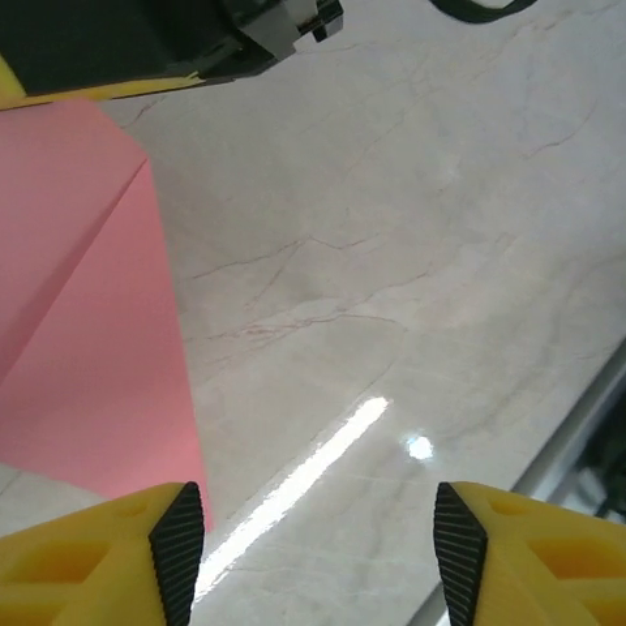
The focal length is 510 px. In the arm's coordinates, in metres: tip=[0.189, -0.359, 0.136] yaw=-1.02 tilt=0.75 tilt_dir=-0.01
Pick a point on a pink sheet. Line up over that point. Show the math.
Pink sheet: pixel (38, 292)
Spot straight below the gripper: (180, 452)
Offset right in the image ≈ -0.052 m
Offset up in the image ≈ 0.055 m
Image right, in the arm's axes = (cos(yaw), sin(yaw)) = (cos(-1.02), sin(-1.02)) = (0.523, -0.852)
Image up, in the arm's axes = (-sin(yaw), cos(yaw)) = (0.852, 0.523)
Move = offset right × image right + offset up × image up = -0.052 × (0.523, -0.852) + 0.055 × (0.852, 0.523) = (0.020, 0.073) m
New position = tip + move = (0.189, -0.359) + (0.020, 0.073) = (0.209, -0.286) m
Length of the move = √(0.020² + 0.073²) = 0.076 m
Lined up before the move (within 0.02 m)? 0.076 ≥ 0.02, so no
